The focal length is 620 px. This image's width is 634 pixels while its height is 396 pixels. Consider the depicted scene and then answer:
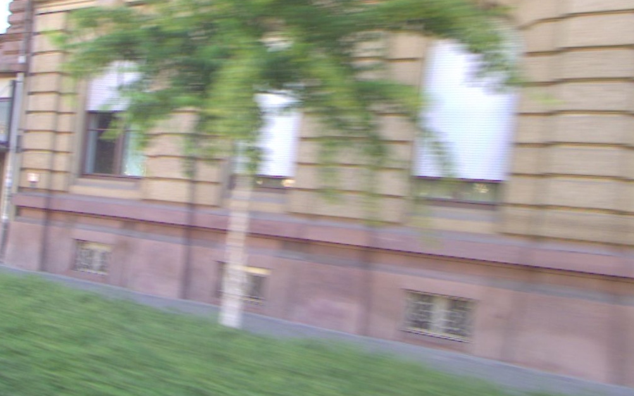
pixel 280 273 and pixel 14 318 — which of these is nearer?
pixel 14 318

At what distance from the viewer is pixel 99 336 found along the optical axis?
5.20 metres

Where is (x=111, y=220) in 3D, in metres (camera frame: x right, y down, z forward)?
(-4.22, 0.42, 12.33)

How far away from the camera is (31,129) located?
13.2m

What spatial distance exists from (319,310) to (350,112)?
218 inches

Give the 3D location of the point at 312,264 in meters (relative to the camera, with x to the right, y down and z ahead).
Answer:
(-0.09, 1.05, 10.25)

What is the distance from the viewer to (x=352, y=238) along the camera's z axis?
10.0 m

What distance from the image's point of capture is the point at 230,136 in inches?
177

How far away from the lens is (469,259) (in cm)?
956

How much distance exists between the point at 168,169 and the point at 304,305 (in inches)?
145

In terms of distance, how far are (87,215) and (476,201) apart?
7584 millimetres

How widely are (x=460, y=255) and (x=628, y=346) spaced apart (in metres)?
2.32

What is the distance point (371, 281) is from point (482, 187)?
7.23 ft

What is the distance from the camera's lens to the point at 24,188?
13.1m

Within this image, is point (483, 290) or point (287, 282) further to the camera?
point (287, 282)

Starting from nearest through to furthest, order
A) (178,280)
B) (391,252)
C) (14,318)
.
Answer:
(14,318) < (391,252) < (178,280)

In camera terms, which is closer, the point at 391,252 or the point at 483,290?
the point at 483,290

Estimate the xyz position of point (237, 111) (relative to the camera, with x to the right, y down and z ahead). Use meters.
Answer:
(-0.59, -0.62, 4.62)

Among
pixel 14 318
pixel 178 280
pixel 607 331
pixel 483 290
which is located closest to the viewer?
pixel 14 318

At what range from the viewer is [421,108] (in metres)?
4.94

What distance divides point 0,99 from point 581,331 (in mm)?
12543

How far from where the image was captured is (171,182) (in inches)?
457

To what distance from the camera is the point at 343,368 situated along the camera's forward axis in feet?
16.9
